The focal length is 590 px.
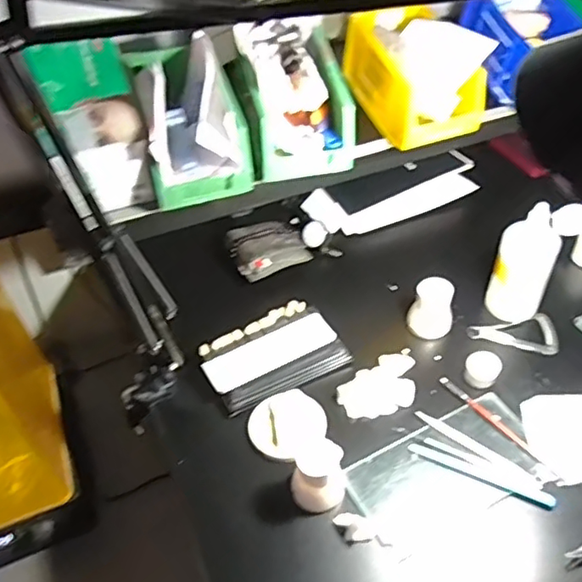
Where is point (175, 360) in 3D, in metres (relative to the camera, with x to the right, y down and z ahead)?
(-0.126, 0.076, 0.634)

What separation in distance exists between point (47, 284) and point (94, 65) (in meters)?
0.348

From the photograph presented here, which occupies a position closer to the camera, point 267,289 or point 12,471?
point 12,471

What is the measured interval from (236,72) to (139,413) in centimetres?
40.9

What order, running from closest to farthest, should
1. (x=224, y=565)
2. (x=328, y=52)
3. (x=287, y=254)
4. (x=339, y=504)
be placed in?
(x=224, y=565), (x=339, y=504), (x=328, y=52), (x=287, y=254)

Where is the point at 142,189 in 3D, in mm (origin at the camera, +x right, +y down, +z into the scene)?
(-157, -107, 619)

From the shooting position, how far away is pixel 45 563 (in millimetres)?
730

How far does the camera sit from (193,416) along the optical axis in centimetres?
64.8

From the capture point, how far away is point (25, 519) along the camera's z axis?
697 millimetres

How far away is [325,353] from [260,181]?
212 millimetres

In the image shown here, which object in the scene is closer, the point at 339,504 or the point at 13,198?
the point at 339,504

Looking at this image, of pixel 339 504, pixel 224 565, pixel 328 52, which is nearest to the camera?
pixel 224 565

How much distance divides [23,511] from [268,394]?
331 millimetres

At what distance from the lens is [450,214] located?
90.7 cm

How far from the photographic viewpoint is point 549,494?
0.569m

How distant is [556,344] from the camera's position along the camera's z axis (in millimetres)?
707

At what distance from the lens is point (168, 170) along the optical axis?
24.79 inches

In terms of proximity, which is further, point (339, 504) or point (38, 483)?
point (38, 483)

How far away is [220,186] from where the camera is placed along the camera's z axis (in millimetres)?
623

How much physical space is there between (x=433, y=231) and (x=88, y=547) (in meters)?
0.669

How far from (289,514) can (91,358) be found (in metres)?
0.554

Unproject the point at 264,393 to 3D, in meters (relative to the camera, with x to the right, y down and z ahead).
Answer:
(-0.030, 0.115, 0.659)

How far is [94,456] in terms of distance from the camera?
0.850 metres
